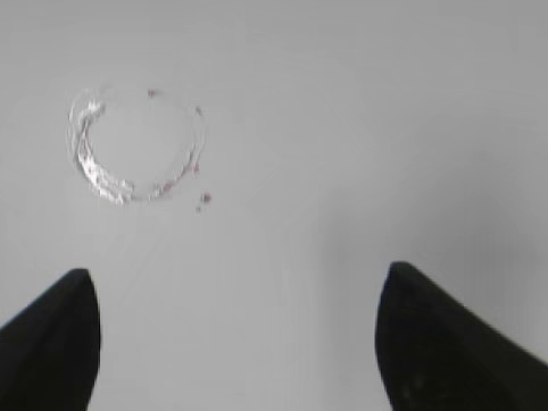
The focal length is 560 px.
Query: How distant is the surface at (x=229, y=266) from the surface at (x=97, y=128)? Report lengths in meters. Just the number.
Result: 0.133
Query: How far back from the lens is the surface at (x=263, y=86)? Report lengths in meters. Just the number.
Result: 0.390
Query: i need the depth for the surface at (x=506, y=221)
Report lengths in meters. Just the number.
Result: 0.397
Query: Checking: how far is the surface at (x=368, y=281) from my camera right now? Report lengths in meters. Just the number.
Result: 0.393
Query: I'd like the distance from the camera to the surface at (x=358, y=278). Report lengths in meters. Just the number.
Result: 0.393
